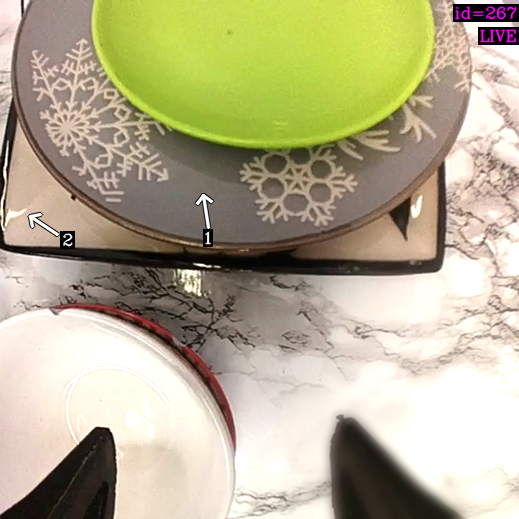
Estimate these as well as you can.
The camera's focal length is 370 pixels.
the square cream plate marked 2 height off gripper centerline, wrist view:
35 mm up
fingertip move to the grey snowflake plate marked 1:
5 mm to the left, 48 mm up and 73 mm forward
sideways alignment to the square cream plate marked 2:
86 mm to the left
